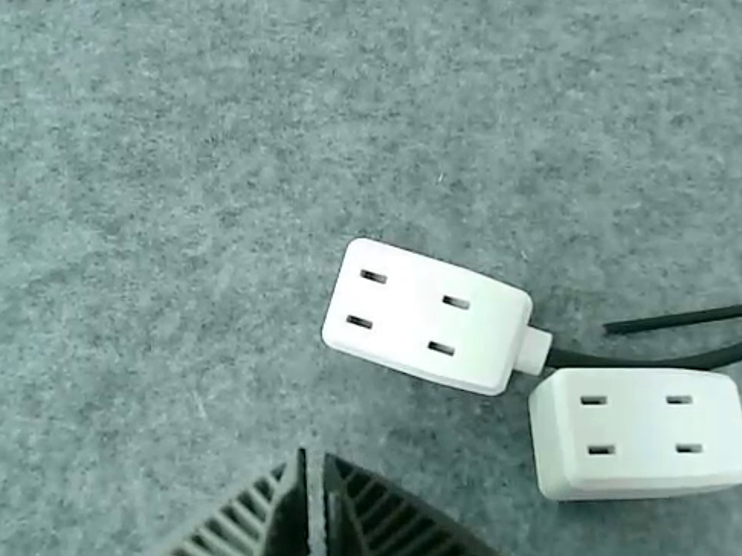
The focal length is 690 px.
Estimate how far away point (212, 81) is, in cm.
23.3
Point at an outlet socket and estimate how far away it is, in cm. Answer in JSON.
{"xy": [425, 316], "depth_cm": 17.1}
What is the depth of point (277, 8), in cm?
24.7
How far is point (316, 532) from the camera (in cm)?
17.3
